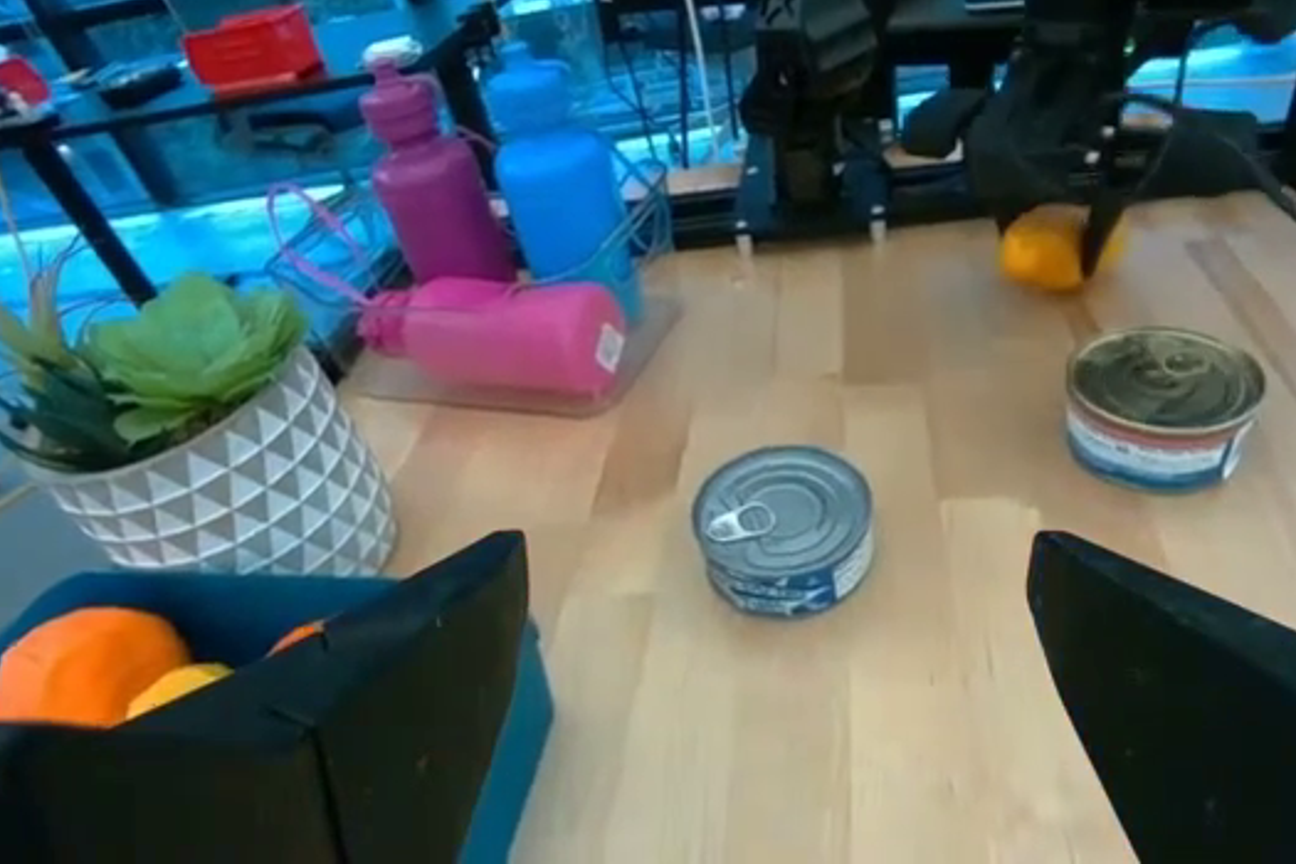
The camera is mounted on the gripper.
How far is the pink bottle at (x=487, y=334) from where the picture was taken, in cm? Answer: roughly 50.9 cm
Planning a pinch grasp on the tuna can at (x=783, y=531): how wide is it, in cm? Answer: roughly 8.4 cm
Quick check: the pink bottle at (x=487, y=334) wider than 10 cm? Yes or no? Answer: no
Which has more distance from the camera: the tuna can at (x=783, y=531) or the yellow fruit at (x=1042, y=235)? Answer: the yellow fruit
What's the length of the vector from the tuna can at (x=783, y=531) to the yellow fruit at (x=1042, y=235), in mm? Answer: roughly 288 mm
